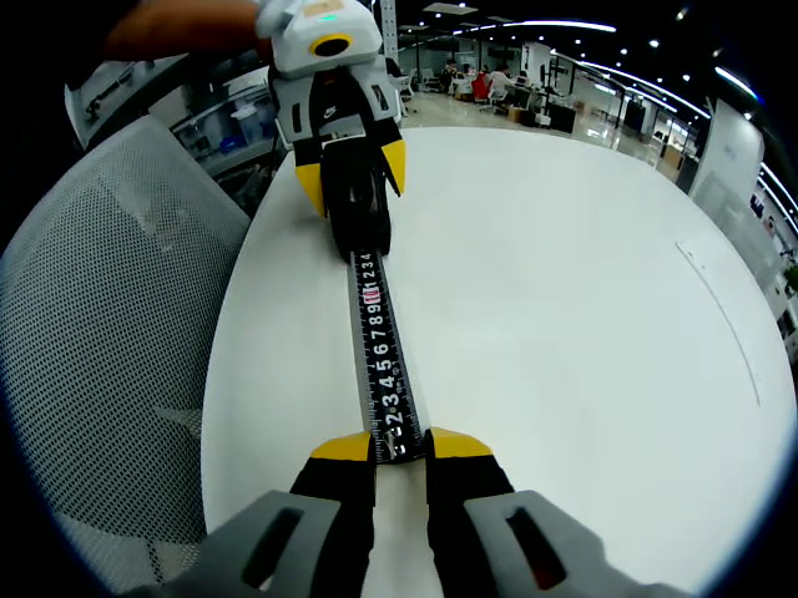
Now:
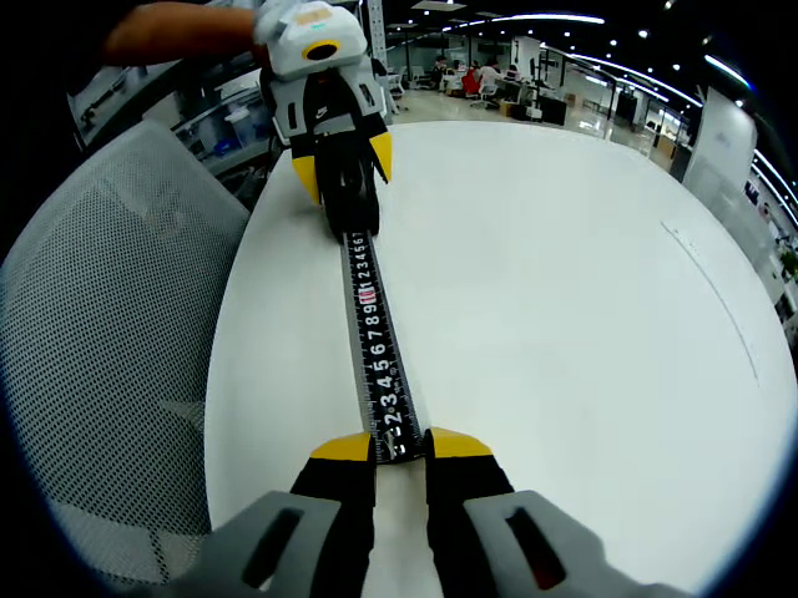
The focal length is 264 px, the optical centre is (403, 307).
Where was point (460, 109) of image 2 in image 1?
[469, 113]
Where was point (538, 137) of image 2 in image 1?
[546, 146]
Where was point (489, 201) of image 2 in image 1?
[498, 214]
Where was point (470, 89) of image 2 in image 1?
[480, 93]
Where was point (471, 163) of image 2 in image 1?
[480, 172]
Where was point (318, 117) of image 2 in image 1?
[326, 117]
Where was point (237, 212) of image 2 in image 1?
[237, 217]
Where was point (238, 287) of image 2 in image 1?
[237, 296]
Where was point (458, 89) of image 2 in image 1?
[467, 93]
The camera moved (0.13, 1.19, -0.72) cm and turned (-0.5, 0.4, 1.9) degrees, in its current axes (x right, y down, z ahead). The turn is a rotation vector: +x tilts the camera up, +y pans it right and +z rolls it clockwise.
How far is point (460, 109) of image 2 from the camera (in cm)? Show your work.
Match in image 1: (469, 113)
Lens distortion: too large to triangulate
Estimated depth ≈ 334.8 cm
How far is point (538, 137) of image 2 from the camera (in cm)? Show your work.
Match in image 1: (546, 146)
Lens distortion: too large to triangulate
Estimated depth ≈ 43.4 cm
